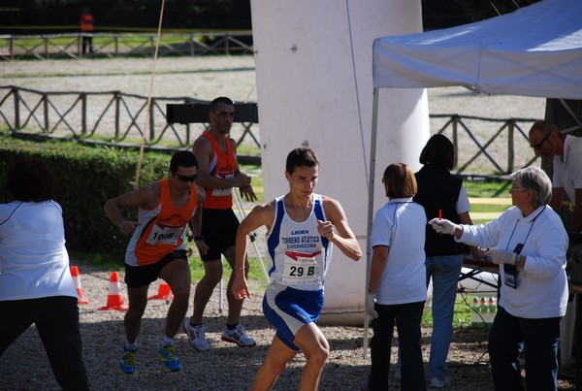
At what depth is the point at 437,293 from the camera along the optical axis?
13.3m

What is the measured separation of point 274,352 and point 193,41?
6607 centimetres

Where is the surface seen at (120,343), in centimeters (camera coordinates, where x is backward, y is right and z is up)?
(-1594, -140, -122)

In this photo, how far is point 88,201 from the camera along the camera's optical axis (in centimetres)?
2359

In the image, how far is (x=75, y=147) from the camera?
26094 millimetres

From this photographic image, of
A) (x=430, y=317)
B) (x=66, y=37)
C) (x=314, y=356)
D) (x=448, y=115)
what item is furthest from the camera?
(x=66, y=37)

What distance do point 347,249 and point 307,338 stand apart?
64 cm

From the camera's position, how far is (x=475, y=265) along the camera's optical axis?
13.6 metres

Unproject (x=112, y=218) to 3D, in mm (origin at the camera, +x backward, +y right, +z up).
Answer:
(-12984, -1202, -156)

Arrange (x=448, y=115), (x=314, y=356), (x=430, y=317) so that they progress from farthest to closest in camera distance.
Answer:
1. (x=448, y=115)
2. (x=430, y=317)
3. (x=314, y=356)

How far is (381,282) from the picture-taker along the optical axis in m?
11.7

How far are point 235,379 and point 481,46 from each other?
3.36 m

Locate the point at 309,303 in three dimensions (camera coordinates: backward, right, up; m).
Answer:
(-11.20, 0.11, -0.62)

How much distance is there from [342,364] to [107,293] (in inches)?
230

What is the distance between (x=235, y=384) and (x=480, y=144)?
24.8 m

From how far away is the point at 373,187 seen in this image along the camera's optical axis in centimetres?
1566

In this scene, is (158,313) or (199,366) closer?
(199,366)

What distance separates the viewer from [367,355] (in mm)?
15172

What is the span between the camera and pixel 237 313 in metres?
15.6

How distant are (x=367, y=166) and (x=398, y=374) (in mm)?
3723

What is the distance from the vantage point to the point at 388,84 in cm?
1312

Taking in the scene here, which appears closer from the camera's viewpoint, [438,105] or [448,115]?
[448,115]

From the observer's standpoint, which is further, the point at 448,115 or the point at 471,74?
the point at 448,115
